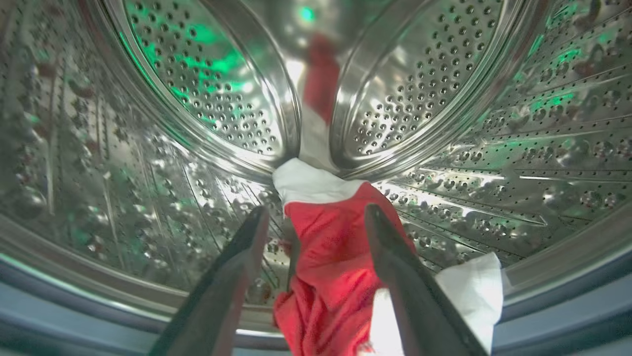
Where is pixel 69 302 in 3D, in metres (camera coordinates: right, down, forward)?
(-0.132, 0.069, 0.118)

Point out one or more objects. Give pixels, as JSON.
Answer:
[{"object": "perforated drum", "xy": [207, 98]}]

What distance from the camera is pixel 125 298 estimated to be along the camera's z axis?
0.140 m

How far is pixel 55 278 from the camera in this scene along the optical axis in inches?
4.66

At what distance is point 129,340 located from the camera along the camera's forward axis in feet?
0.423

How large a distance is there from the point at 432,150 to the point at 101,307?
38.1cm

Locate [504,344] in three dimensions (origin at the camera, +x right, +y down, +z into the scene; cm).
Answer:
(9.7, 8.8, 11.8)

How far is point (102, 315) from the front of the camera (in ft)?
0.416

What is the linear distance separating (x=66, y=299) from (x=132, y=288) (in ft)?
0.109

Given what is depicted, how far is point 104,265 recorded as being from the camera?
14.1 cm

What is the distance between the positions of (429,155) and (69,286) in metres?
0.386

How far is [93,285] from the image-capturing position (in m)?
0.131

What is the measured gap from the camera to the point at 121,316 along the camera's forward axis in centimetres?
13.3

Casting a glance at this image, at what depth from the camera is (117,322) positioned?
13.0 cm
